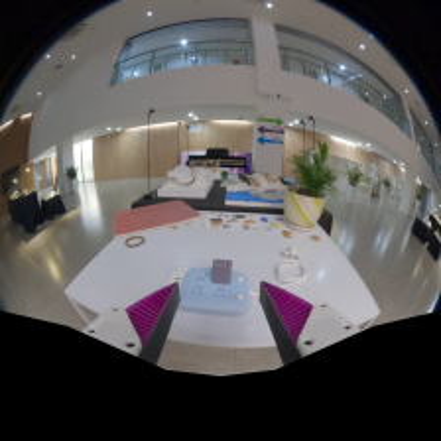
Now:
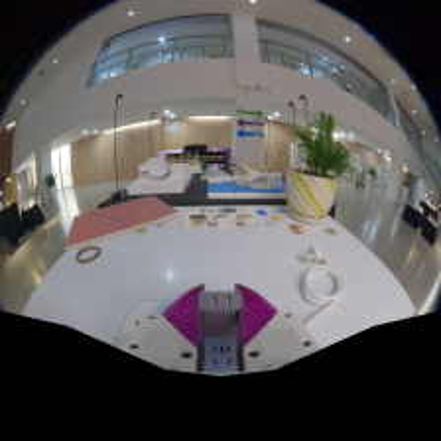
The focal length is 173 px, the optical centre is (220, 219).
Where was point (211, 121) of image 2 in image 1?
[233, 125]
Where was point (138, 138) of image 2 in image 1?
[162, 138]
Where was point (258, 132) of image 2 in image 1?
[278, 140]
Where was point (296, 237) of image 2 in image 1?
[285, 240]
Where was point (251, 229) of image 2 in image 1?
[253, 232]
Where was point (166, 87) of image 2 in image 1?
[190, 92]
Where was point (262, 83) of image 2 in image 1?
[282, 92]
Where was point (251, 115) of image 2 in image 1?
[271, 122]
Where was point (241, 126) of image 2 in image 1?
[261, 134]
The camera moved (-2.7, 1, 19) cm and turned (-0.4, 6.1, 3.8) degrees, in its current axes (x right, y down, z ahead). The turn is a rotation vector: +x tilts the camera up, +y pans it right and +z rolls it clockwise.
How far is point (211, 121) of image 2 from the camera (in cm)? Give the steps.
Match in image 1: (233, 125)
Lens distortion: too large to triangulate
Depth ≈ 491.4 cm
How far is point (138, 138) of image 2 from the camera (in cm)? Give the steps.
Match in image 1: (162, 138)
Lens distortion: too large to triangulate
Depth ≈ 490.2 cm
